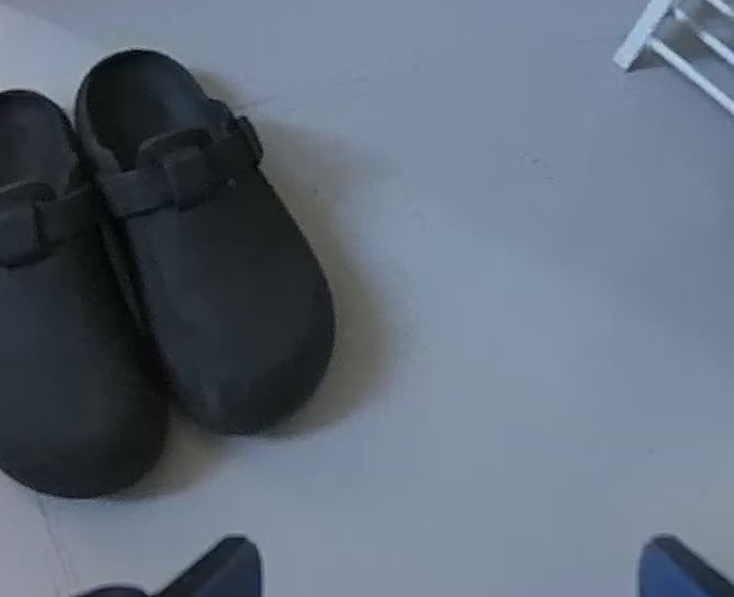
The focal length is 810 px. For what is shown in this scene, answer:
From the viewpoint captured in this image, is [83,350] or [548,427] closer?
[83,350]

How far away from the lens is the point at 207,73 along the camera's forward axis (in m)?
0.61

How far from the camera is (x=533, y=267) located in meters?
0.58

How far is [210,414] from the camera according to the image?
1.476 ft

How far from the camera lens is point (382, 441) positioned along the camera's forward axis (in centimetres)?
50.0

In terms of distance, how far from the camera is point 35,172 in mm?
505

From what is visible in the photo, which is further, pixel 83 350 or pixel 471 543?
pixel 471 543

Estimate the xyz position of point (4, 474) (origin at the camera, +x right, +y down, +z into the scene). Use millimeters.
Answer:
(-223, 102, 448)

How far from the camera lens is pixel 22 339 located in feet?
1.38

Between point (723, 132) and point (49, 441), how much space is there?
0.61 meters

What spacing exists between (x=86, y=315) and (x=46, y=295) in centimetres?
2.6

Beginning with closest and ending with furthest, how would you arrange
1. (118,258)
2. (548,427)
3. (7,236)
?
(7,236) → (118,258) → (548,427)

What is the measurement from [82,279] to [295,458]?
168 millimetres

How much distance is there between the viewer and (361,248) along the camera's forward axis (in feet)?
1.83

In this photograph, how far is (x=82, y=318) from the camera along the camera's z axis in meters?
0.43

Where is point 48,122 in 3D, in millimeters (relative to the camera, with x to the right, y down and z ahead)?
(-223, -124, 521)

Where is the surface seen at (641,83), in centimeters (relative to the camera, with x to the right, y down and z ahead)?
(24.7, -20.0, 68.7)

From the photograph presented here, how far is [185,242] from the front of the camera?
0.46 metres

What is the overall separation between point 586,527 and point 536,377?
10.8 centimetres

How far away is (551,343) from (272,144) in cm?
24.9

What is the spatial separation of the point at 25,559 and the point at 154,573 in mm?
80

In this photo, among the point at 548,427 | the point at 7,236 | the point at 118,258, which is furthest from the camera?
the point at 548,427
